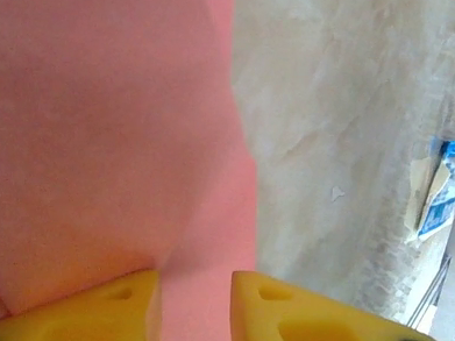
is the thin salmon-pink paper sheet at (19, 18) more right than the gripper fingers
no

In the eye-in-hand camera, how far vertically is the thin salmon-pink paper sheet at (19, 18) from the gripper's approach line?
2.3 inches up

